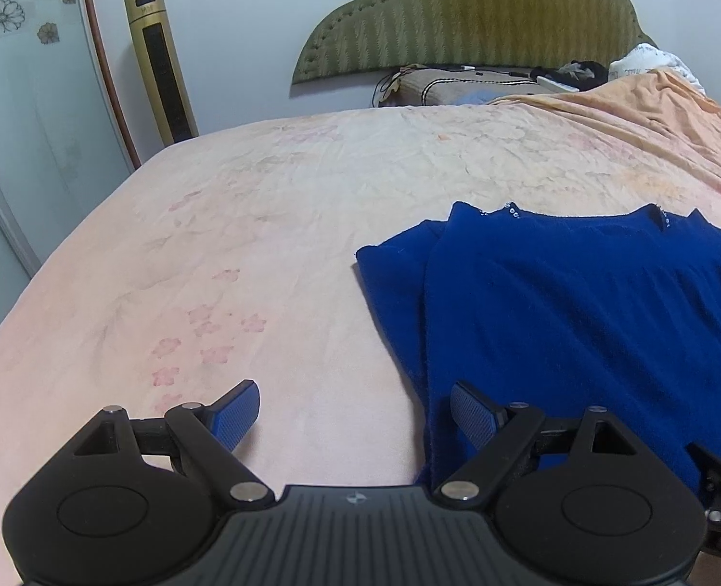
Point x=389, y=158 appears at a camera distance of 441 millimeters.
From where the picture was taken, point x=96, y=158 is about 1038 millimeters away.
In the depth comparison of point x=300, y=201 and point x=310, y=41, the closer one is point x=300, y=201.
